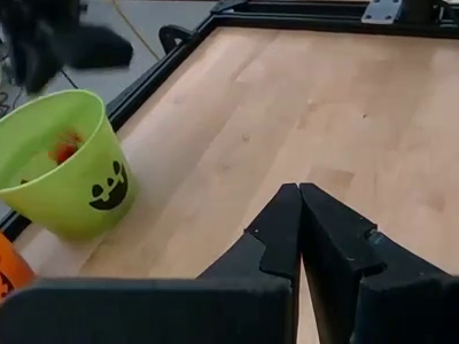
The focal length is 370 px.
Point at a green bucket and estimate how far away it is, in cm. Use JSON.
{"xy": [74, 195], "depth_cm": 36.6}
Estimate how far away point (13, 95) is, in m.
2.504
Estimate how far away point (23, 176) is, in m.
0.425
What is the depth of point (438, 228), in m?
0.344
